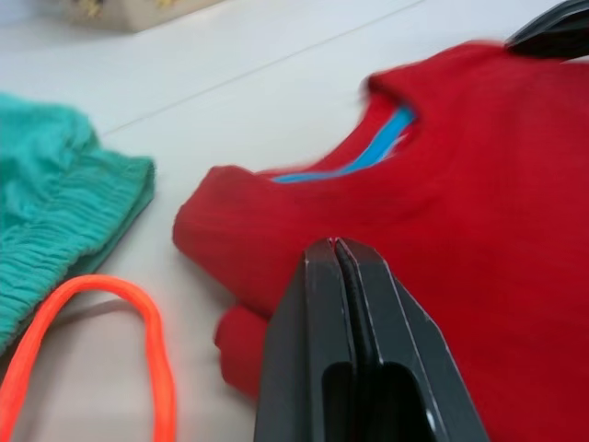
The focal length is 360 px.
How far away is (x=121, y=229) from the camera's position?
0.482 ft

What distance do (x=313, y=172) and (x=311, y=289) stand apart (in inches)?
3.74

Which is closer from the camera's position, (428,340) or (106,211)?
(428,340)

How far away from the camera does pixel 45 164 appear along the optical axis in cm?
15.3

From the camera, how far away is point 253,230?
110 mm

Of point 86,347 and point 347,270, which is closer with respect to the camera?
point 347,270

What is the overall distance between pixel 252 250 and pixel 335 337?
0.171 feet

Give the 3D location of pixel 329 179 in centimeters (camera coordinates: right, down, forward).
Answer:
(1.3, -1.5, 13.4)

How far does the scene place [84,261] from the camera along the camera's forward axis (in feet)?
0.420

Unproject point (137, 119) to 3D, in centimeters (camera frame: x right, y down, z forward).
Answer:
(-10.4, -6.7, 24.0)

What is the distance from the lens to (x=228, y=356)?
9.1 cm

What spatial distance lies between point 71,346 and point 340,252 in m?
0.095

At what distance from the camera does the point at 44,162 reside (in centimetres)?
15.4

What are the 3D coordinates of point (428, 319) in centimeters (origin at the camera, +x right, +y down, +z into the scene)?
(2.4, 1.8, 6.5)

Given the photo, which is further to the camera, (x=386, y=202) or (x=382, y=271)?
(x=386, y=202)

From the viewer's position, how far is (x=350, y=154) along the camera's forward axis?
164 mm

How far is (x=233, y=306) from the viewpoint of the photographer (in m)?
0.112

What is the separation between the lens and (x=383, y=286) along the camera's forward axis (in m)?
0.068

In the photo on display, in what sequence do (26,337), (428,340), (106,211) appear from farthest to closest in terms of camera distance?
1. (106,211)
2. (26,337)
3. (428,340)

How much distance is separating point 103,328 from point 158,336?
25 millimetres

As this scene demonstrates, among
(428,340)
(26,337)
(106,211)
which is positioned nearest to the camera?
(428,340)

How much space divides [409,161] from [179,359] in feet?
0.348

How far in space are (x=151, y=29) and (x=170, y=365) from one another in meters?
0.401
